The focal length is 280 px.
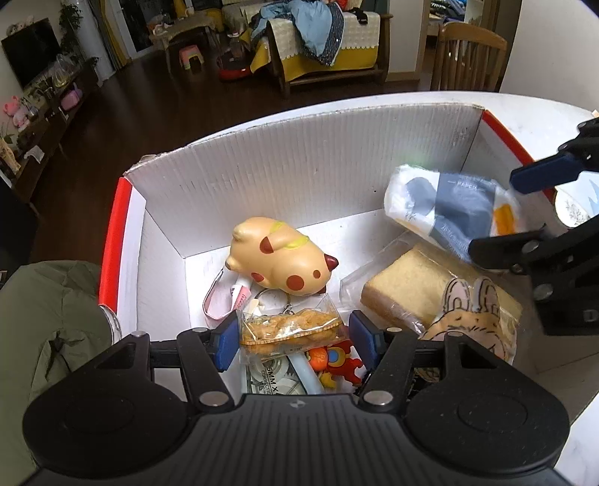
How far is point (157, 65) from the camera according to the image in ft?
8.317

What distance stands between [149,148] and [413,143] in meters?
1.801

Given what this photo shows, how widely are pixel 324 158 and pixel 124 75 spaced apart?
4.016 meters

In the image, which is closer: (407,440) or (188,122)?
(407,440)

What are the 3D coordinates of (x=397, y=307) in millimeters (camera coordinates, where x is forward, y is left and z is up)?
(159, -59, -34)

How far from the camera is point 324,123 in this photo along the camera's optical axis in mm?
169

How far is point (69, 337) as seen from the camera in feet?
0.940

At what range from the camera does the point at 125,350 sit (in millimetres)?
79

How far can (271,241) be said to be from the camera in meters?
0.187

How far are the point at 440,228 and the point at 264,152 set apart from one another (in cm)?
12.8

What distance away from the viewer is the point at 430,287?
0.546ft

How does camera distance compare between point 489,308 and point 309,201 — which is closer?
point 489,308

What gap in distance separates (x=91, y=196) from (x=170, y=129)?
69.0cm

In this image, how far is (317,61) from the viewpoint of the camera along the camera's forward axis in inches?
56.79

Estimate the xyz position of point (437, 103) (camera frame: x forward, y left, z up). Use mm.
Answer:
(168, -102, 110)

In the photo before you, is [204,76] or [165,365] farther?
[204,76]

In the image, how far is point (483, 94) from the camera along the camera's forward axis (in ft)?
1.306
